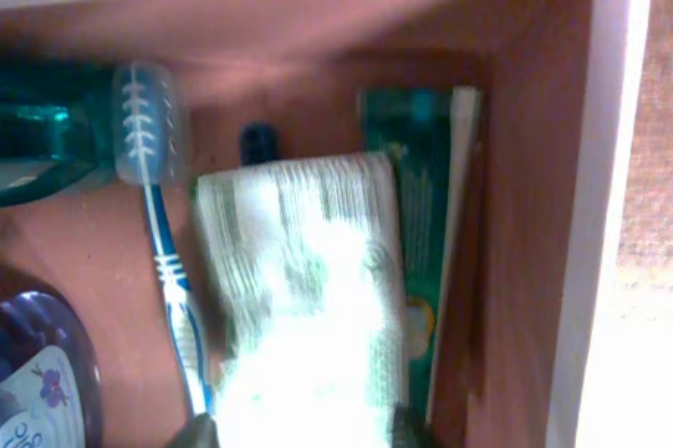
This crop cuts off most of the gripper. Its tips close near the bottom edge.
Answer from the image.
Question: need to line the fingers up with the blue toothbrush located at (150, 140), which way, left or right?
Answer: left

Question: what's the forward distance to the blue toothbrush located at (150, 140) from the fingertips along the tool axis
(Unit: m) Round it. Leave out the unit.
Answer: 0.08

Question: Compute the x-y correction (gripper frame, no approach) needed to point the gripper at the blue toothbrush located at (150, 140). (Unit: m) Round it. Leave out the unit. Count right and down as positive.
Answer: (-0.04, -0.04)

